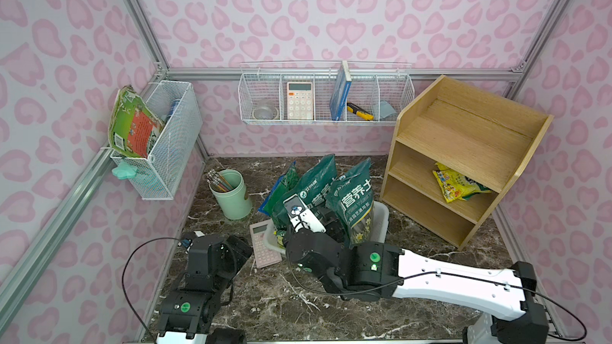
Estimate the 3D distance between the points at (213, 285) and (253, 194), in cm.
59.9
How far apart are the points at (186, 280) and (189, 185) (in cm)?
72.7
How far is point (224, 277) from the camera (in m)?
0.580
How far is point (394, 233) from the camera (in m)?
0.990
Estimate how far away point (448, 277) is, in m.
0.422
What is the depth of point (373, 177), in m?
1.157
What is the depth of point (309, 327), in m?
0.805
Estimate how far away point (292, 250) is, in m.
0.445
